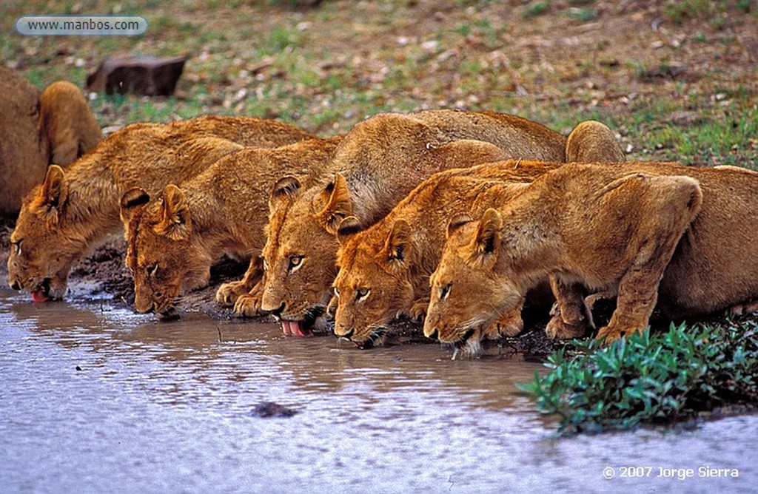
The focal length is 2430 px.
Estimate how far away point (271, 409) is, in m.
11.156
